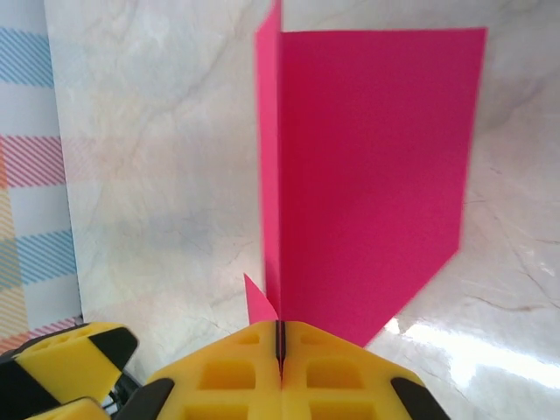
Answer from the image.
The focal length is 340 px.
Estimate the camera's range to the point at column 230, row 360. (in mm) ~70 millimetres
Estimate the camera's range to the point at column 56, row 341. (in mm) ~201 millimetres
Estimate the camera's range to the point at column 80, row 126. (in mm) ~507 millimetres
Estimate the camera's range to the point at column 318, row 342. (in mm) ~77 millimetres
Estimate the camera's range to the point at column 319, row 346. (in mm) ~75 millimetres
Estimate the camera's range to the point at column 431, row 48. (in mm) ~135 millimetres
